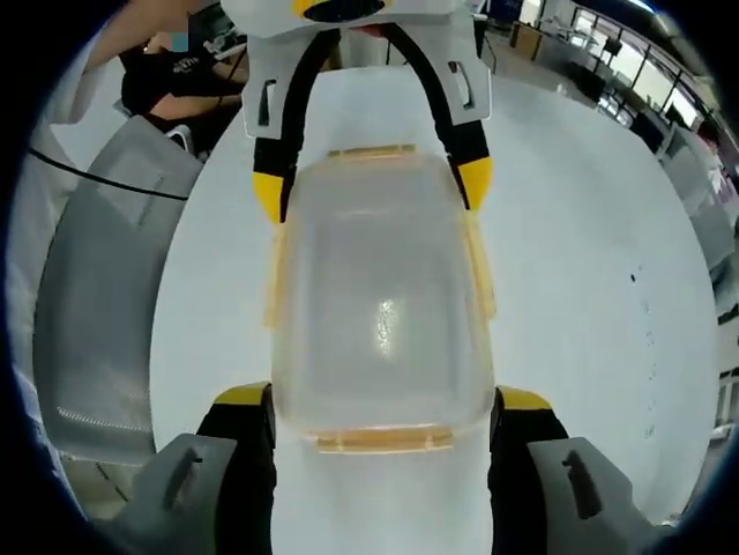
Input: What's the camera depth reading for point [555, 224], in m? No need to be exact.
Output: 0.21m
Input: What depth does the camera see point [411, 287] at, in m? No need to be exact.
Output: 0.17m
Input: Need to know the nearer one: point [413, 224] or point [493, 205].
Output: Point [413, 224]
